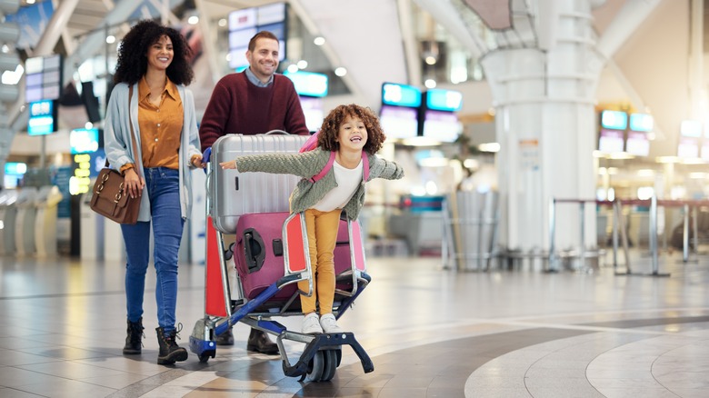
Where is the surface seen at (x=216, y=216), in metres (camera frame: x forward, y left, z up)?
(4.52, 0.67, -0.09)

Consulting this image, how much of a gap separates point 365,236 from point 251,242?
1913 centimetres

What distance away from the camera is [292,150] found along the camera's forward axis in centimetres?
460

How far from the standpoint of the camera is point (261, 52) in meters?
4.85

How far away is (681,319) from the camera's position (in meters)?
6.67

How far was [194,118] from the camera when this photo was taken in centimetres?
492

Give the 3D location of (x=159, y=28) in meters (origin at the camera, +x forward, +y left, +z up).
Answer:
(4.89, 1.03, 0.90)

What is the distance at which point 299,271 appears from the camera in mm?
4094

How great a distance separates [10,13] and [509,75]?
6676 mm

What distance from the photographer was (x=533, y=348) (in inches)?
201

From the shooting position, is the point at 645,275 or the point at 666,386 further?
the point at 645,275

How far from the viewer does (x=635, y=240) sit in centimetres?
2119

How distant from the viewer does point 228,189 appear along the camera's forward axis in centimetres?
451

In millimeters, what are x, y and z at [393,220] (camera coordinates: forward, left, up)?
(23312, -973, -538)

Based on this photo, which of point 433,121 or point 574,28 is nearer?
point 574,28

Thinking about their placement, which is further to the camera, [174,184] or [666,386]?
[174,184]

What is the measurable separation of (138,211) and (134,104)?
1.83 ft

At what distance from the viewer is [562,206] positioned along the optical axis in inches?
516

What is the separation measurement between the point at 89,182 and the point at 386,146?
437 inches

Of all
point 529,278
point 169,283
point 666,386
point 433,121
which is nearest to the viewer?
point 666,386

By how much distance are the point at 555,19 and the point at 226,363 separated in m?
9.02

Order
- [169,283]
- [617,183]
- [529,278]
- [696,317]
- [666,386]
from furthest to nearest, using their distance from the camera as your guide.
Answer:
1. [617,183]
2. [529,278]
3. [696,317]
4. [169,283]
5. [666,386]

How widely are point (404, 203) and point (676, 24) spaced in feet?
28.5
